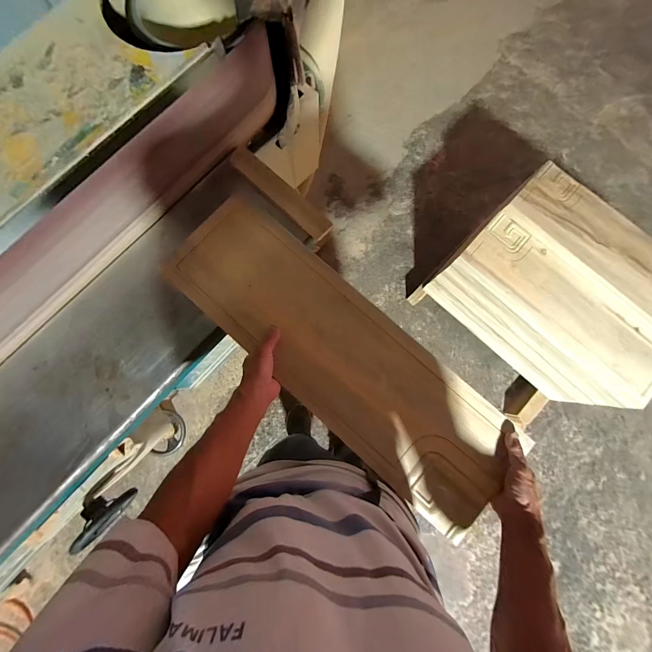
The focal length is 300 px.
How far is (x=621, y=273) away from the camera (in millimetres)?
907

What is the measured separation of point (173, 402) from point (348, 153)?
59.72 inches

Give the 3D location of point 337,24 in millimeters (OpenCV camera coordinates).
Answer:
(28, -734, 722)

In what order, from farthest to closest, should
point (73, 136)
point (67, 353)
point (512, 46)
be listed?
1. point (512, 46)
2. point (67, 353)
3. point (73, 136)

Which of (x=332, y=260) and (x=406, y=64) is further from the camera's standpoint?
(x=406, y=64)

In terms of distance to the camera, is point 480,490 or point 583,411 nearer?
point 480,490

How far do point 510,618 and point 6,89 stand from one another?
995 mm

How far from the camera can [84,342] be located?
55.2 cm

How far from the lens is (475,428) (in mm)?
506

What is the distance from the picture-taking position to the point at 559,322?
92.3cm

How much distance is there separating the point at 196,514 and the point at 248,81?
689 mm

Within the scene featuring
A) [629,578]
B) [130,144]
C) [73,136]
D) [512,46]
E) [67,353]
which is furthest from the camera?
[512,46]

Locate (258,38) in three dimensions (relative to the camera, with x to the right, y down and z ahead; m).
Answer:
(-0.116, -0.498, 0.513)

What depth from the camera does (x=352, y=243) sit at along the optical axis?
1464 mm

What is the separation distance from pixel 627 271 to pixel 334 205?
3.719 feet

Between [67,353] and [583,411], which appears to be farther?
[583,411]

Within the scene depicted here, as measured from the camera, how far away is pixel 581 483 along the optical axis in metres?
1.22

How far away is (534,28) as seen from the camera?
150.2 cm

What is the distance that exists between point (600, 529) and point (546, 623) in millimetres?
1247

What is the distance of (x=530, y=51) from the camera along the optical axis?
5.061ft

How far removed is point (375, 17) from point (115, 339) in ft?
7.54

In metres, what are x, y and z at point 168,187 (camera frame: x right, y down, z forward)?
(-0.302, -0.266, 0.568)

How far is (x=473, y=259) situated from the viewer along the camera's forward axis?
0.96 metres
